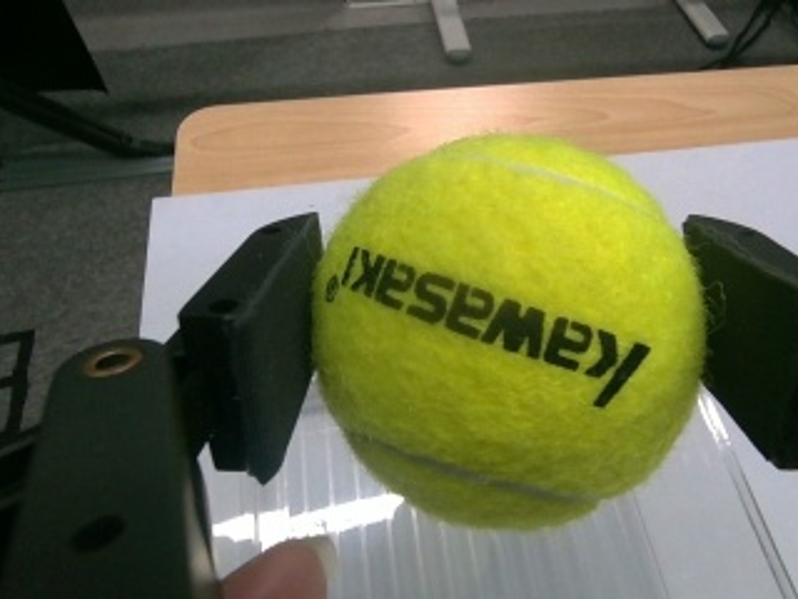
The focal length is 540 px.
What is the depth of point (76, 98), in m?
1.260
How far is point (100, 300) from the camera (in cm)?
99.6
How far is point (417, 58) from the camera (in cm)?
145.4
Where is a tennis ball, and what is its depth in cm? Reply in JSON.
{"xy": [507, 313], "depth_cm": 8.0}
